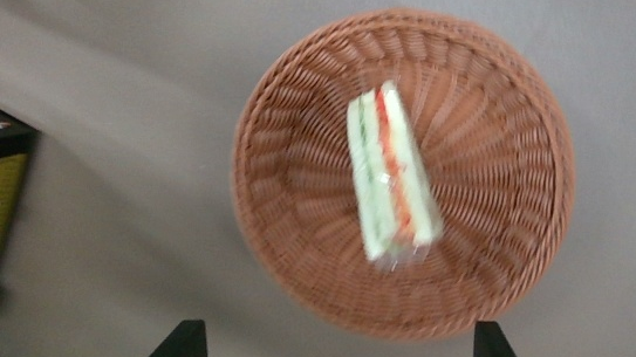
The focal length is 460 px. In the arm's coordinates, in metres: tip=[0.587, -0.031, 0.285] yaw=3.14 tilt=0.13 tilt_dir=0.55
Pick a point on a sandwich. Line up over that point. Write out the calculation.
Sandwich: at (389, 177)
Going straight down, the gripper lands at: (388, 194)
Gap right in the image ≈ 0.000 m
Gap up in the image ≈ 0.010 m
Image right, in the arm's axes = (cos(yaw), sin(yaw)) = (cos(3.14), sin(3.14)) = (-1.000, 0.002)
Image up, in the arm's axes = (-sin(yaw), cos(yaw)) = (-0.002, -1.000)
Move = gap right × image right + gap up × image up = 0.000 × (-1.000, 0.002) + 0.010 × (-0.002, -1.000) = (0.000, -0.010) m
Goal = tip + move = (0.587, -0.031) + (0.000, -0.010) = (0.587, -0.041) m
Distance to move = √(0.000² + (-0.010)²) = 0.010 m
Lined up already (within 0.02 m)? 0.010 < 0.02, so yes
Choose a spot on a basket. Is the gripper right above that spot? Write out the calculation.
Basket: at (515, 247)
Going straight down, the gripper lands at: (388, 194)
Gap right in the image ≈ 0.110 m
Gap up in the image ≈ -0.069 m
Image right, in the arm's axes = (cos(yaw), sin(yaw)) = (cos(3.14), sin(3.14)) = (-1.000, 0.002)
Image up, in the arm's axes = (-sin(yaw), cos(yaw)) = (-0.002, -1.000)
Move = gap right × image right + gap up × image up = 0.110 × (-1.000, 0.002) + (-0.069) × (-0.002, -1.000) = (-0.110, 0.069) m
Goal = tip + move = (0.587, -0.031) + (-0.110, 0.069) = (0.477, 0.038) m
Distance to move = √((-0.110)² + 0.069²) = 0.130 m
Lined up (within 0.02 m)? 0.130 ≥ 0.02, so no
